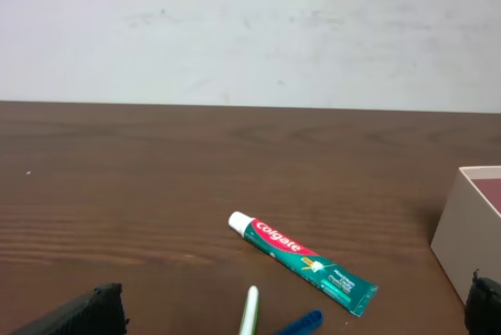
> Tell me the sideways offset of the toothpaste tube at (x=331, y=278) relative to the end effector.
Right 36 millimetres.
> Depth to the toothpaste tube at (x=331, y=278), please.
291 millimetres.
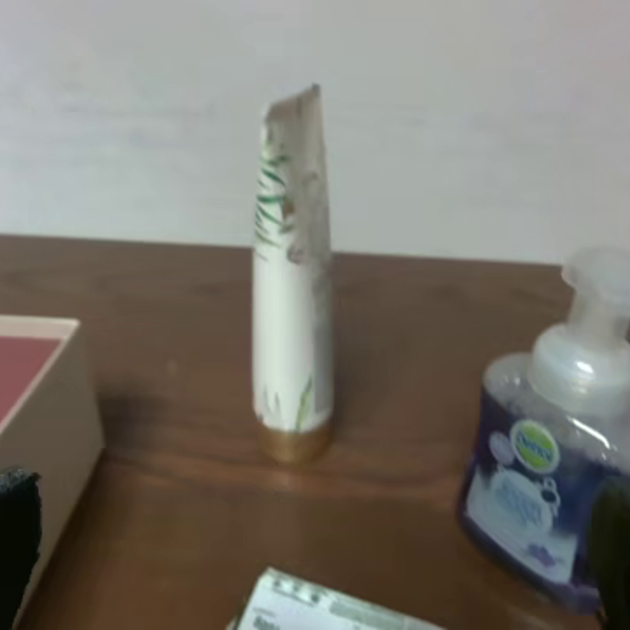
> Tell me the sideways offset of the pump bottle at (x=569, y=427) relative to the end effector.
Right 105 millimetres.
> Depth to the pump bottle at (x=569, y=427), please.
227 millimetres.
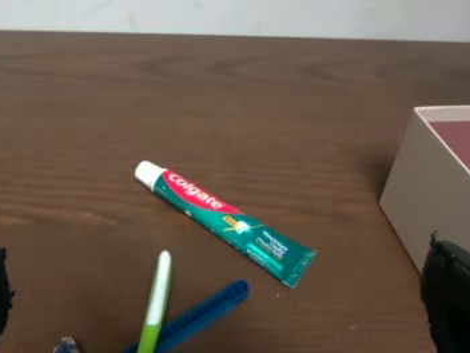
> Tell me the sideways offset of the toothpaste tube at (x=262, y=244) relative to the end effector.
Right 37 millimetres.
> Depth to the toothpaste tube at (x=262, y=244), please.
289 millimetres.
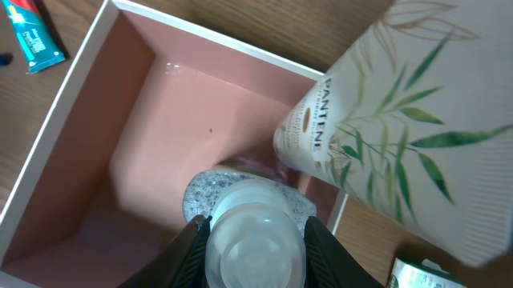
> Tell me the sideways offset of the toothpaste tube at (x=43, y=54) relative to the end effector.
Left 200 millimetres.
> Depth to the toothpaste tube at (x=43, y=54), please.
243 millimetres.
